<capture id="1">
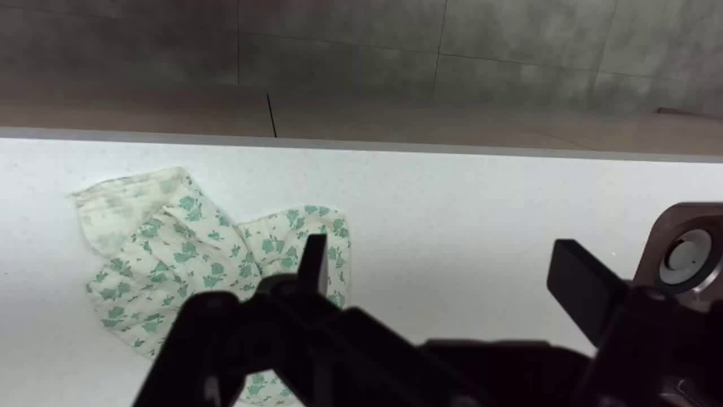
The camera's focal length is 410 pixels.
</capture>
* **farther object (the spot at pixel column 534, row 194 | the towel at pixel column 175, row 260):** the spot at pixel column 534, row 194
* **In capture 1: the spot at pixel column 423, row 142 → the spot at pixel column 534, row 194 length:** 0.148 metres
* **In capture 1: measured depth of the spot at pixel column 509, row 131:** 0.639 metres
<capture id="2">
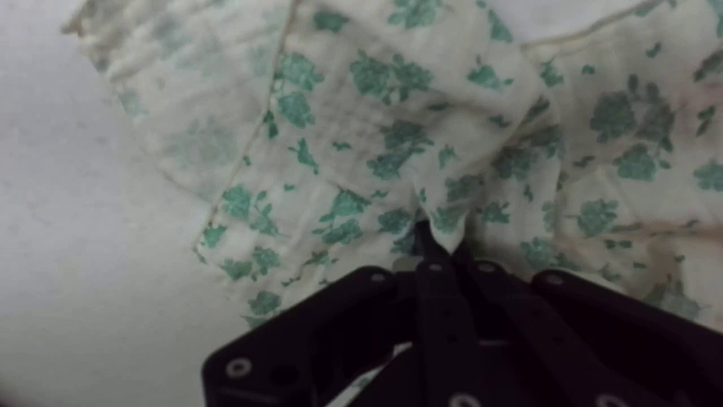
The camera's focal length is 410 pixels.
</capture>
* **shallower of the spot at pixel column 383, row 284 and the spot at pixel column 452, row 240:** the spot at pixel column 383, row 284
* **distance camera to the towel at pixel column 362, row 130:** 0.148 metres
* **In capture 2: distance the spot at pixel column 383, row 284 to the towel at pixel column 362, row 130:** 0.058 metres
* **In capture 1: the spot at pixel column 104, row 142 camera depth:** 0.371 metres
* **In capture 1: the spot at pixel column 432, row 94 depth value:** 1.346 metres
